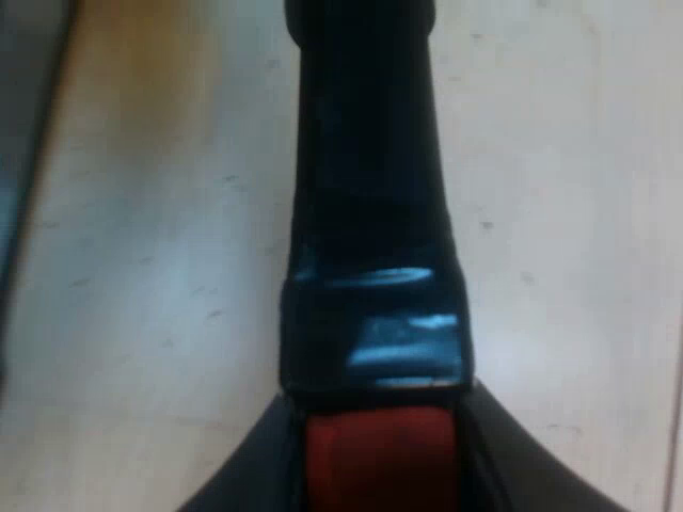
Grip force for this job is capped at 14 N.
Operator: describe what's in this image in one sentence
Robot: A glossy black handle-like object extends up the frame above a red part at the gripper, over a pale, speckled surface.
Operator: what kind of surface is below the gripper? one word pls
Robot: Table
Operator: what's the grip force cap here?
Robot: The grip force is capped at 14 N.
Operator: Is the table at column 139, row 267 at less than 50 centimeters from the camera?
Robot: yes
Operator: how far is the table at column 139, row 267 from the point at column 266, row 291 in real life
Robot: around 4.9 centimeters
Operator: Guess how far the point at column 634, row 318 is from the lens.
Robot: around 25.1 centimeters
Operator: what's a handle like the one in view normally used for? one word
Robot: Gripping
